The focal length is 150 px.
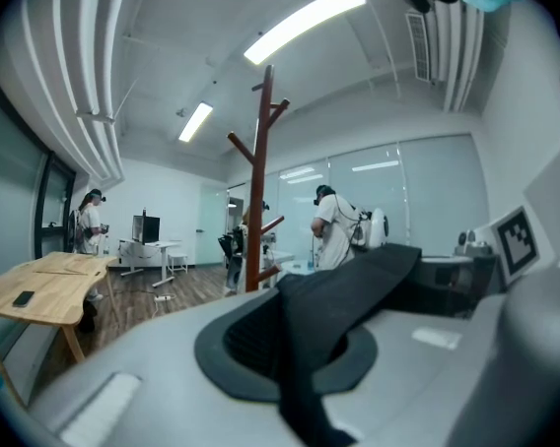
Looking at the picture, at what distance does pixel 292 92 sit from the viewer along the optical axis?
2081 mm

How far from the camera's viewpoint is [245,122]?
2896 mm

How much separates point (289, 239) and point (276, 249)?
0.370 meters

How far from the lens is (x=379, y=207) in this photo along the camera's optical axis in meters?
1.908

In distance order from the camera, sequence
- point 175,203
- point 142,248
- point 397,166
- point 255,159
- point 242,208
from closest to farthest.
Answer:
1. point 255,159
2. point 397,166
3. point 142,248
4. point 175,203
5. point 242,208

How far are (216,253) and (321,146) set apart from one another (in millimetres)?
3921

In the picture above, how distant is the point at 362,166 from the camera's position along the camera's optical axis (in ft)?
6.847

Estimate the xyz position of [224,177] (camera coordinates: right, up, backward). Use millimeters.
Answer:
(-1759, 1451, -4398)

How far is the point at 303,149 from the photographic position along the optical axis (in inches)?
109.40

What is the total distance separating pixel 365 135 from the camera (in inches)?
79.81

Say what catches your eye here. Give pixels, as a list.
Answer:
- cloth (340, 301)

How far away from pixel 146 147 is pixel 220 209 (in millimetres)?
2661

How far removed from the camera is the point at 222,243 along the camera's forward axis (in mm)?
2959

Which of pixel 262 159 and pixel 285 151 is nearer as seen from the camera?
pixel 262 159

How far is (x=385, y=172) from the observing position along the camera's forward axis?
6.087 feet

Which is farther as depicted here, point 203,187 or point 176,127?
point 203,187

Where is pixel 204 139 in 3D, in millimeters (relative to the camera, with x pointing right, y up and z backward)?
(-2022, 2268, -3396)

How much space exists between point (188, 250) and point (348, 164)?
13.741 feet
